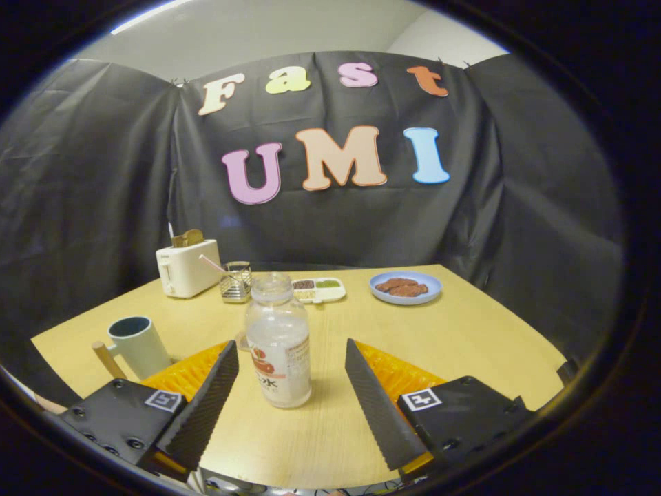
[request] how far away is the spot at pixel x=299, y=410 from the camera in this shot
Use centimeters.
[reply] It's roughly 19.7 centimeters from the lens.
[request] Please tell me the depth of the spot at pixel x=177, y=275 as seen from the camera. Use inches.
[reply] That's 21.0 inches.
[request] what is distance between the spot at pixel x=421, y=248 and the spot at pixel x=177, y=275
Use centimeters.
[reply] About 85.2 centimeters.
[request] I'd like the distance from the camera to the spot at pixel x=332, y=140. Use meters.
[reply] The camera is 0.844 meters from the spot at pixel x=332, y=140.
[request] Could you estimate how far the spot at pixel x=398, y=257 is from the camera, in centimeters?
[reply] Maybe 87.2 centimeters.
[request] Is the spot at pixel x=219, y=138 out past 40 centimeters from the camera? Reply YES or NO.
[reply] YES
